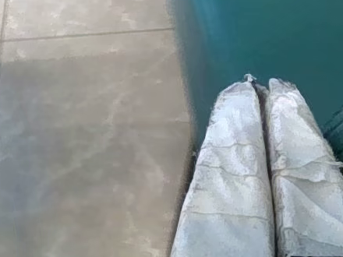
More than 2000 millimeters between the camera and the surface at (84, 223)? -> Nope.
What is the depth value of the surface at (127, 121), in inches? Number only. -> 40.3
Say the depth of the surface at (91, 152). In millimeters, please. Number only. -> 971
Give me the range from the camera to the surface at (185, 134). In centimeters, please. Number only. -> 101.1
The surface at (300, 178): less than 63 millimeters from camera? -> Nope.
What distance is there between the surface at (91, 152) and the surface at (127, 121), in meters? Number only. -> 0.100
